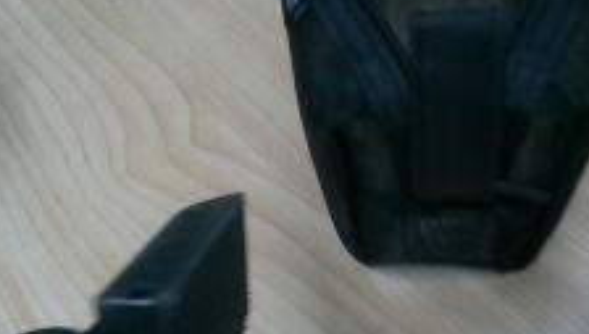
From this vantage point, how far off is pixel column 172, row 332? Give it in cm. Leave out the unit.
7
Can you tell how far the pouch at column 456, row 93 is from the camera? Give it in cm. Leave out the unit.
11
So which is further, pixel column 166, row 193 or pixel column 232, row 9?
pixel column 232, row 9
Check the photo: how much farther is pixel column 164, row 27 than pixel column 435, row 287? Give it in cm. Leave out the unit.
12
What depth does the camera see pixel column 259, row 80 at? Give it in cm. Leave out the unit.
24
